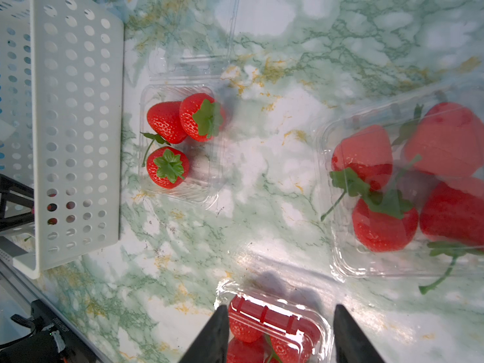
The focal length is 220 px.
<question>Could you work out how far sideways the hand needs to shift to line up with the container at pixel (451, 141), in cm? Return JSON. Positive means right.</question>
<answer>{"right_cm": 9.6}</answer>
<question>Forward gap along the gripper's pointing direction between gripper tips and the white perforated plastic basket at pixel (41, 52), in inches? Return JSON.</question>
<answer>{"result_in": 6.2}</answer>
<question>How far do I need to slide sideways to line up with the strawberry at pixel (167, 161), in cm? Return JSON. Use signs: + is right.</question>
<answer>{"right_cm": -10.6}</answer>
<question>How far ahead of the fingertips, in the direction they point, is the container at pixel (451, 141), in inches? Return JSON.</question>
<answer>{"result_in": 2.3}</answer>
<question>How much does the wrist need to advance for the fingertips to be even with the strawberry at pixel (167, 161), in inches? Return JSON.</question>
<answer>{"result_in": 5.6}</answer>
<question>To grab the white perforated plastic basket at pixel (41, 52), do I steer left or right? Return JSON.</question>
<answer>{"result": "left"}</answer>
